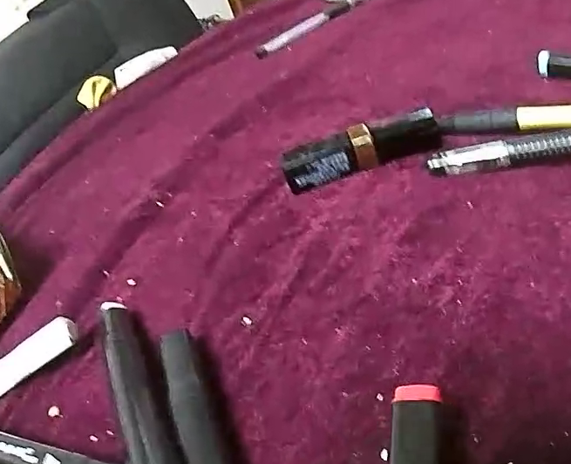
Does the photo show a red cap? Yes or no?
Yes.

What distance separates the spot at (55, 413) from the camera? No need to be exact.
Approx. 21 centimetres.

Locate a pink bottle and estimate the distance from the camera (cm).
I don't see the pink bottle anywhere in the frame.

What's the distance from my viewpoint to the spot at (322, 277)? No need to be exact.
Approx. 20 centimetres.

